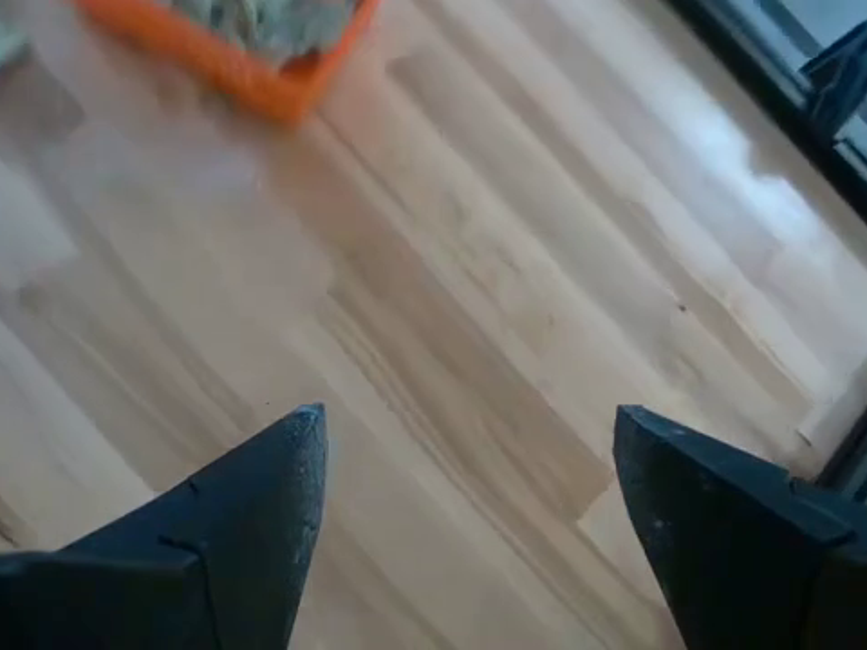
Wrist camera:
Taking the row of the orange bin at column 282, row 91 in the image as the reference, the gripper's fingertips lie below it.
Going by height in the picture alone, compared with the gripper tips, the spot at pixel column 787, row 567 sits lower.
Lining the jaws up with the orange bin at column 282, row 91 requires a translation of 7.1 cm left and 6.2 cm up.
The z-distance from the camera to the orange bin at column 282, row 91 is 25.4 cm.
